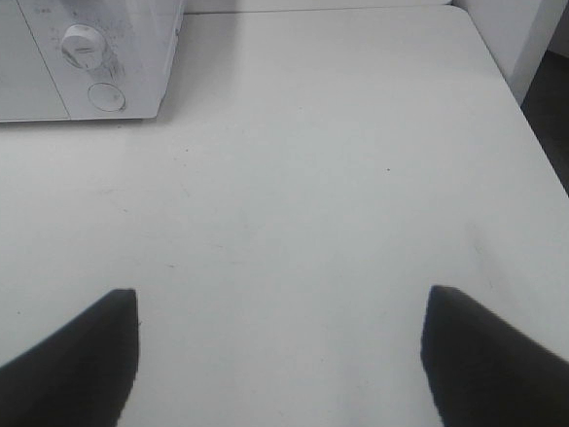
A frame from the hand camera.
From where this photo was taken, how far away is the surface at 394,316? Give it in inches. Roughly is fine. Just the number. 15
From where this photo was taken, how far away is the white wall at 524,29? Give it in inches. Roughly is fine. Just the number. 21
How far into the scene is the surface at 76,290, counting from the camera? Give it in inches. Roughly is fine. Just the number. 16
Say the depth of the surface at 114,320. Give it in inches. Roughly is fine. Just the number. 4
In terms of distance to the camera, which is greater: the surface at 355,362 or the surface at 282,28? surface at 282,28
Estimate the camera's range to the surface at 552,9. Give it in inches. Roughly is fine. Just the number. 20
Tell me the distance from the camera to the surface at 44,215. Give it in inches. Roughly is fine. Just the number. 18
